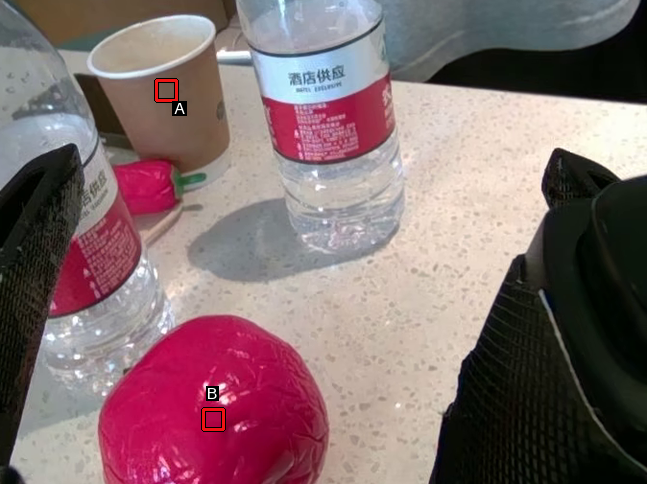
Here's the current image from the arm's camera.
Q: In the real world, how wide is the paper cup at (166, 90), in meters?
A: 0.067
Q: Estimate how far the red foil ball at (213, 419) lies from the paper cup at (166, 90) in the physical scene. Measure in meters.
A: 0.215
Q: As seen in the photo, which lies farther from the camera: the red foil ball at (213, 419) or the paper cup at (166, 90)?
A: paper cup
